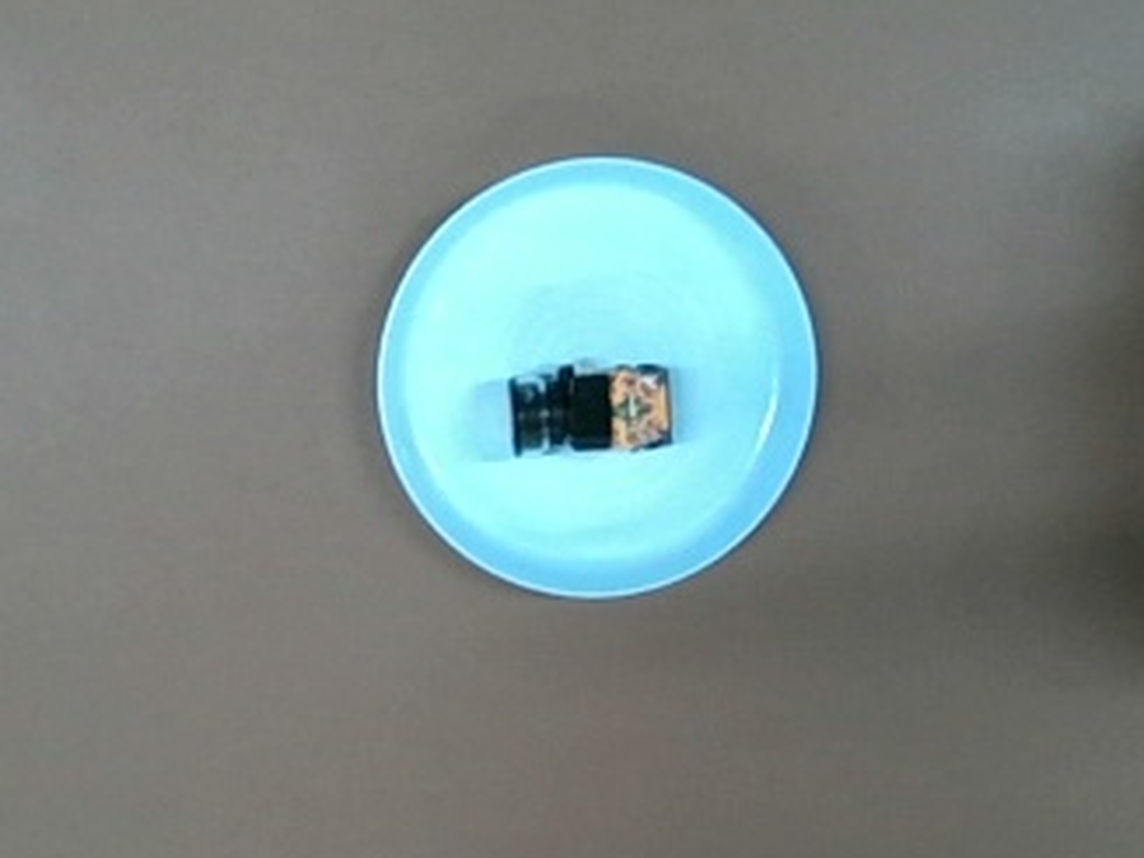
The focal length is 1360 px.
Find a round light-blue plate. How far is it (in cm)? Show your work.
Position in the image: (578, 264)
Edges: (441, 533), (753, 221)
Size in the image = √((753 − 441)² + (533 − 221)²) = 441 px
Physical size ≈ 18.6 cm
Distance = focal length × physical size ÷ size in the image = 1360 × 18.6 ÷ 441 = 57.4 cm
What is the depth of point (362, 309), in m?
0.59
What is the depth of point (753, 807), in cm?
62.9
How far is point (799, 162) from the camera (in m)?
0.58
